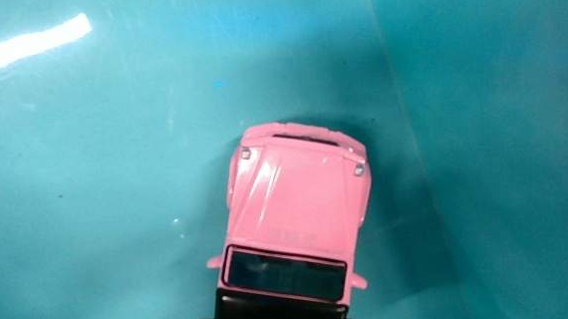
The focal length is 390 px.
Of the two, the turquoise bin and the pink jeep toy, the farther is the pink jeep toy.
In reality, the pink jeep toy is 4.9 centimetres wide.
